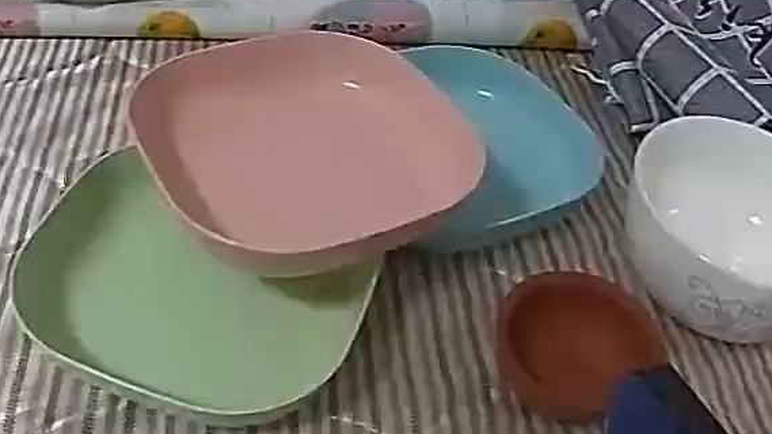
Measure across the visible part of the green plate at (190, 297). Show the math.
True span ≈ 14.3 cm
Edge pixels: (33, 231), (340, 367)
Apparent span = √((340 - 33)² + (367 - 231)²) = 336 px
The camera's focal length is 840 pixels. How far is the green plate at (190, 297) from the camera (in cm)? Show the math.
Depth = focal length × true span / apparent span = 840 × 14.3 / 336 = 35.8 cm
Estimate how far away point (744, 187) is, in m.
0.38
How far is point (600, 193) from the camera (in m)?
0.42
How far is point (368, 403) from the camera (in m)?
0.32
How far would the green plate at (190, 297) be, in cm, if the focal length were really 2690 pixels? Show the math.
Depth = focal length × true span / apparent span = 2690 × 14.3 / 336 = 114.5 cm
